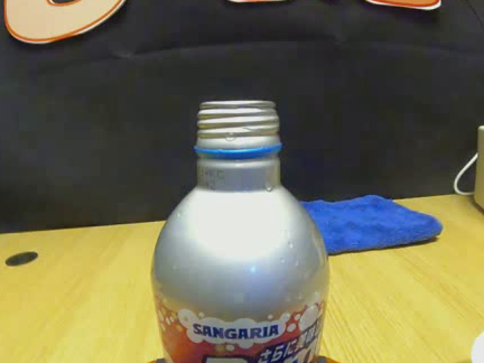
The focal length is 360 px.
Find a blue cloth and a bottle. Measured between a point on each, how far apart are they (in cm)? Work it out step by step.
Blue cloth: pixel (365, 224), depth ≈ 40.3 cm
Bottle: pixel (241, 260), depth ≈ 9.2 cm
Offset in the image plane ≈ 15.5 cm
Depth offset = 40.3 − 9.2 = 31.1 cm
Straight-line distance = √(offset in the image plane² + depth offset²) = √(15.5² + 31.1²) = 34.7 cm
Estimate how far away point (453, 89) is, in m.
0.45
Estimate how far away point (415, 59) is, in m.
0.43
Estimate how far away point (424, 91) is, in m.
0.45
